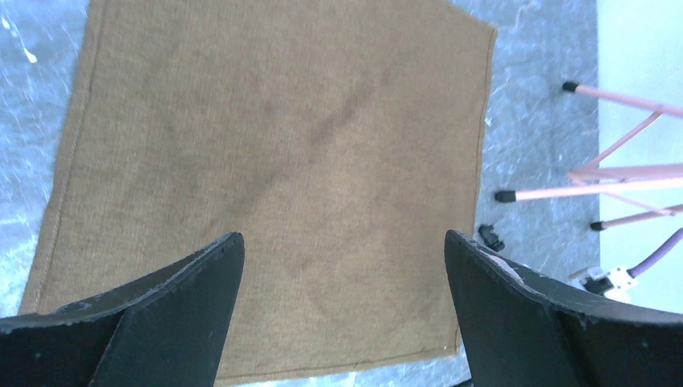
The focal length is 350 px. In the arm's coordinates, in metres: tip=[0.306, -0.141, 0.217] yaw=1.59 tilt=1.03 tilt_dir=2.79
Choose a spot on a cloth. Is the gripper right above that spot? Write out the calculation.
Cloth: at (276, 117)
Where the gripper would land: (232, 223)
Offset right in the image ≈ 0.041 m
Offset up in the image ≈ 0.104 m
Image right, in the arm's axes = (cos(yaw), sin(yaw)) = (cos(1.59), sin(1.59)) = (-0.019, 1.000)
Image up, in the arm's axes = (-sin(yaw), cos(yaw)) = (-1.000, -0.019)
Move = offset right × image right + offset up × image up = 0.041 × (-0.019, 1.000) + 0.104 × (-1.000, -0.019) = (-0.105, 0.039) m
Goal = tip + move = (0.306, -0.141) + (-0.105, 0.039) = (0.201, -0.102) m
Length of the move = √((-0.105)² + 0.039²) = 0.112 m
Lined up (within 0.02 m)? 0.112 ≥ 0.02, so no
